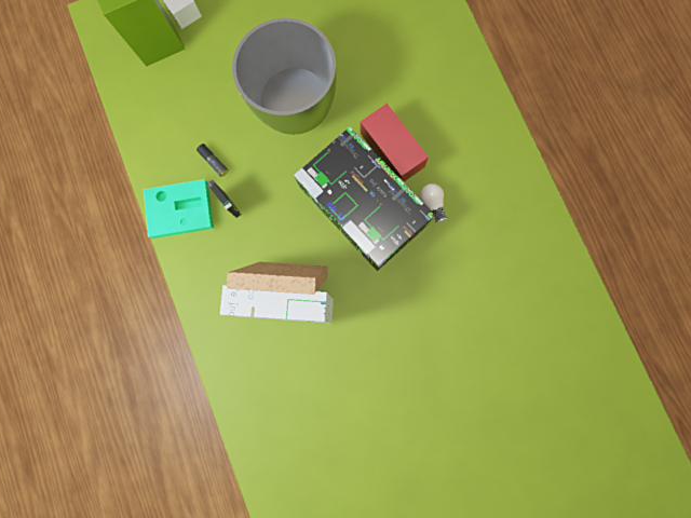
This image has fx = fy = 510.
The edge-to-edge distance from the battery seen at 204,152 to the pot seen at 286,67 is 0.08 m.
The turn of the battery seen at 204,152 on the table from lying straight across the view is 47°.
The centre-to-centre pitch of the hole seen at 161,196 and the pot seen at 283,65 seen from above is 0.22 m.
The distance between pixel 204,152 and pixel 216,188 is 0.08 m.
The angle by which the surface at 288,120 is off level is 88°.
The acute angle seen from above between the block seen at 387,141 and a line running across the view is 55°.
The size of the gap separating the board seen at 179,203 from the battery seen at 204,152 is 0.02 m.
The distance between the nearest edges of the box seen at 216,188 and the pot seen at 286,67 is 0.10 m.
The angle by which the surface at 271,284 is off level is 12°.
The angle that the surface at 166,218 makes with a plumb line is 90°.
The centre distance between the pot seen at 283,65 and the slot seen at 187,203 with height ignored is 0.20 m.
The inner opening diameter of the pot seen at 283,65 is 0.12 m.
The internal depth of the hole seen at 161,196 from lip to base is 0.01 m.
